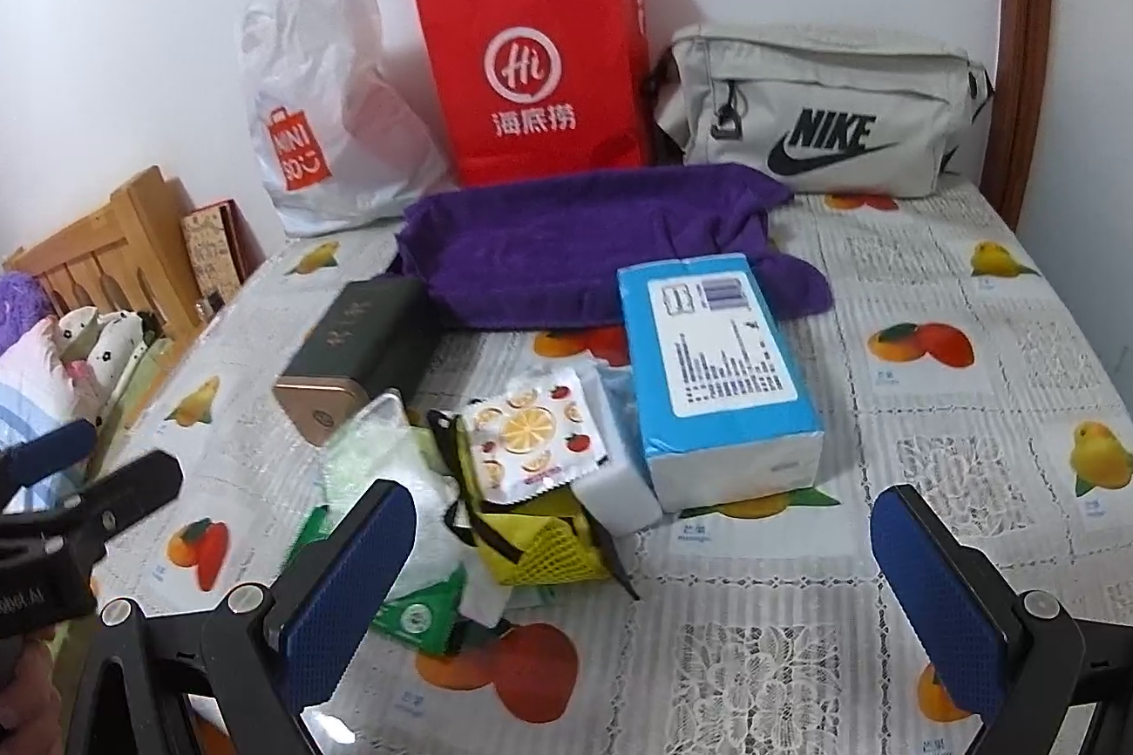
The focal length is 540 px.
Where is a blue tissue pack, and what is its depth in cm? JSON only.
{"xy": [715, 370], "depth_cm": 28.3}
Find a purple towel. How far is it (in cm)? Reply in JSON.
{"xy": [564, 254], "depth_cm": 49.3}
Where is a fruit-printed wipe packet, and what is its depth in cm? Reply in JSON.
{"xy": [533, 436], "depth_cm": 25.9}
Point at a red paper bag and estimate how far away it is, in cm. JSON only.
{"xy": [538, 60], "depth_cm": 50.8}
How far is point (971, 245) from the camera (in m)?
0.461
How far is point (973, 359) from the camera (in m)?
0.342
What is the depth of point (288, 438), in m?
0.344
